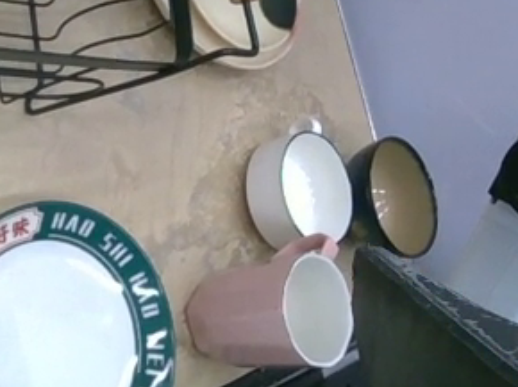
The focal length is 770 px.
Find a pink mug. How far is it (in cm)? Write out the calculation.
Location: (270, 309)
Edge pixels: (257, 264), (284, 364)
Apparent size = √((284 - 257)² + (364 - 264)²) = 104 px
Physical size ≈ 7.5 cm
Distance from the camera = focal length · physical size / apparent size = 770 · 7.5 / 104 = 55.5 cm
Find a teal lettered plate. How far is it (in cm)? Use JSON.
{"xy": [49, 327], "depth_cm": 53.1}
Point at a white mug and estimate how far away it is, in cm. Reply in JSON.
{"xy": [295, 170], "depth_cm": 69.1}
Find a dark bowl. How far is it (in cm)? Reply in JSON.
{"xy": [395, 220], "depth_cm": 75.8}
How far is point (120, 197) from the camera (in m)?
0.611
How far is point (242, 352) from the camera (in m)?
0.579
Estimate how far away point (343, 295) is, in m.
0.592
